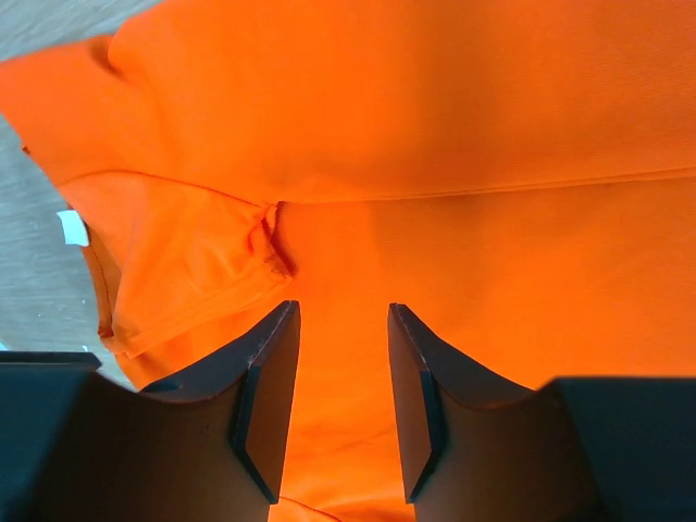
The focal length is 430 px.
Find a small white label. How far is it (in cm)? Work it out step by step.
Pixel: (73, 225)
Opposite edges: (68, 210), (78, 244)
Size in the image = sqrt((78 - 68)^2 + (244 - 210)^2) = 35 px
True size: about 2.5 cm
Depth = focal length * true size / size in the image = 430 * 2.5 / 35 = 30.7 cm
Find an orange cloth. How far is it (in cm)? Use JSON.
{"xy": [480, 163], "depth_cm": 17.3}
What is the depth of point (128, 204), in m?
0.260
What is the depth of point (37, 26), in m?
0.265
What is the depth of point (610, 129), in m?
0.150
